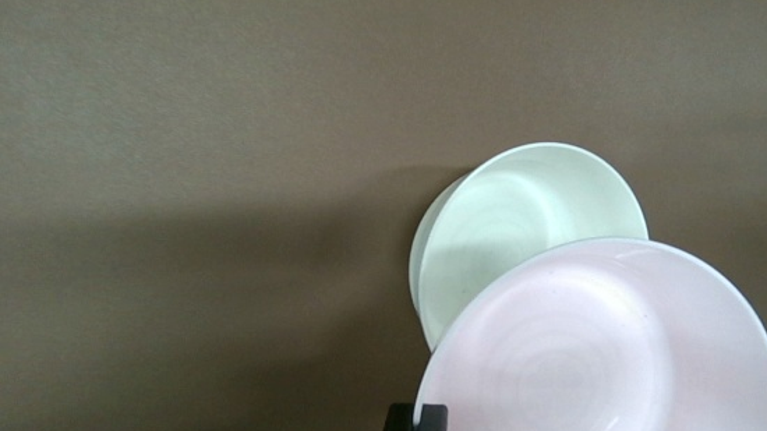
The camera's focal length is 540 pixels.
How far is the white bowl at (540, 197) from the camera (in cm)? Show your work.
Physical size: about 10.9 cm
Edge pixels: (410, 281), (617, 172)
Size in pixels = sqrt((617 - 410)^2 + (281 - 172)^2) = 234 px
Distance from the camera = focal length * physical size / size in pixels = 540 * 10.9 / 234 = 25.2 cm
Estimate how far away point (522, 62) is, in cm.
27.6
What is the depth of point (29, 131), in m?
0.196
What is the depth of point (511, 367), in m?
0.194
